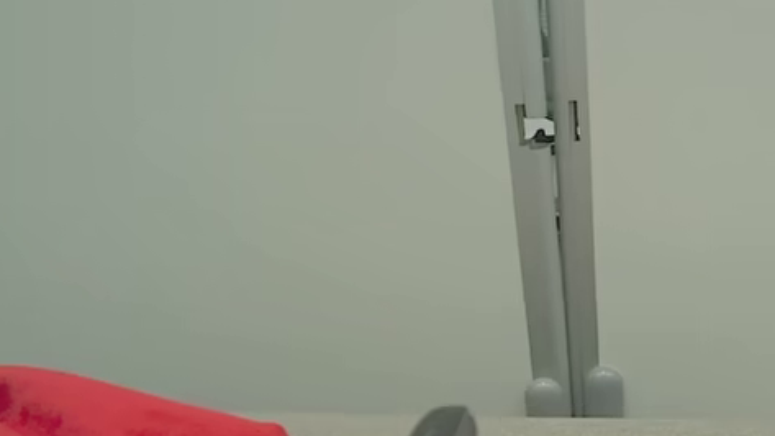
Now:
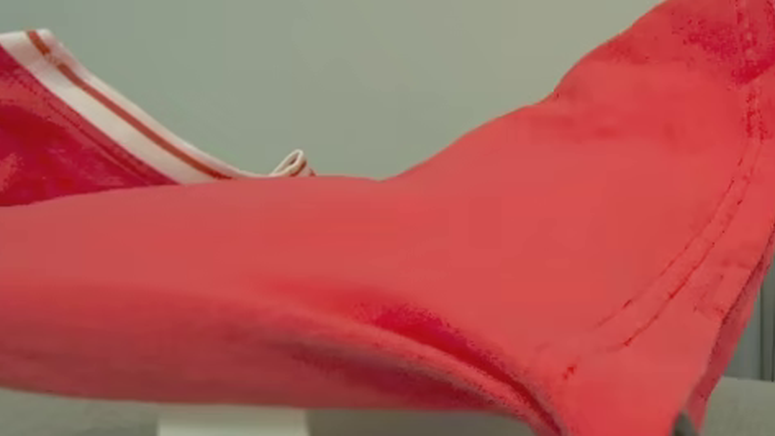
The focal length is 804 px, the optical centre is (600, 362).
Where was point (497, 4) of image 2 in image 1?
[330, 137]
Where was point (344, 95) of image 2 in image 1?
[183, 216]
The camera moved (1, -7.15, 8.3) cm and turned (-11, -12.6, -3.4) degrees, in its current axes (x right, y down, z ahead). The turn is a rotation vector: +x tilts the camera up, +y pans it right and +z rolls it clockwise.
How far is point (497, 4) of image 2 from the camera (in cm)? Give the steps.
Match in image 1: (330, 137)
Lens distortion: small
Without the rotation = (330, 137) rotated by (11, 12.6, 3.4) degrees = (522, -37)
Disparity in y = -37 - 4 = -41 px
Pixels from centre = -37 - 362 = -399 px
Depth = (focal length * move down - pixels from centre * move ahead) / disparity = (804 * (-7.15) - (-399) * 8.3) / (-41) = (-5748.6 - (-3311.7)) / (-41) = -2436.9 / (-41) = 59.4 cm
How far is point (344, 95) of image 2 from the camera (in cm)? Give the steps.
Match in image 1: (183, 216)
Lens distortion: small
Without the rotation = (183, 216) rotated by (11, 12.6, 3.4) degrees = (385, 49)
Disparity in y = 49 - 95 = -46 px
Pixels from centre = 49 - 362 = -313 px
Depth = (focal length * move down - pixels from centre * move ahead) / disparity = (804 * (-7.15) - (-313) * 8.3) / (-46) = (-5748.6 - (-2597.9)) / (-46) = -3150.7 / (-46) = 68.5 cm
